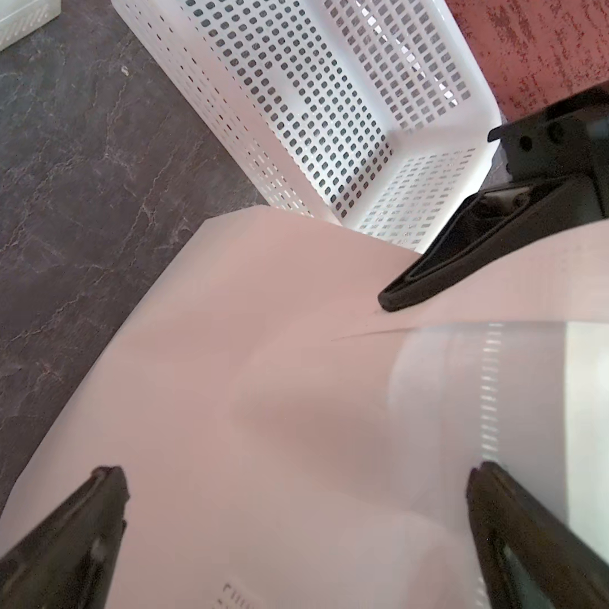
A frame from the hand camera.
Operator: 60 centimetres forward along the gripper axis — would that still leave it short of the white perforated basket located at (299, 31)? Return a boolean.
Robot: false
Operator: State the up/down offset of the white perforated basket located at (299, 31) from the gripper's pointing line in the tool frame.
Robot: up by 11.4 centimetres
